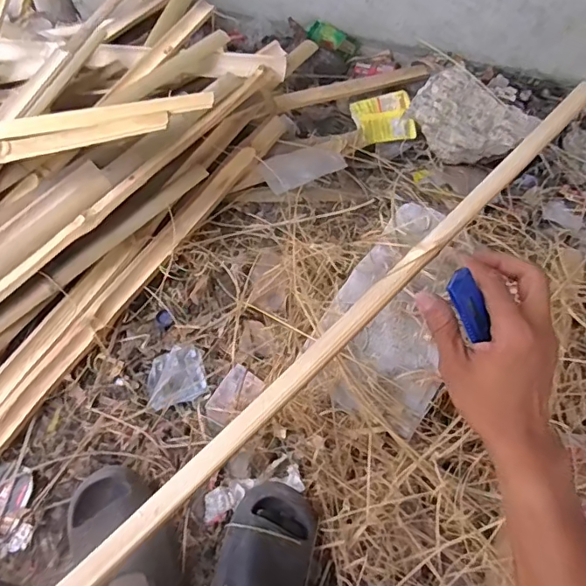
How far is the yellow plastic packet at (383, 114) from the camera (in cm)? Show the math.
Opposite edges: (351, 115), (410, 101)
True size ≈ 12.7 cm
Size in pixels = sqrt((410 - 351)^2 + (115 - 101)^2) = 61 px
Focal length ≈ 500 px
Depth = focal length * true size / size in pixels = 500 * 12.7 / 61 = 104.1 cm
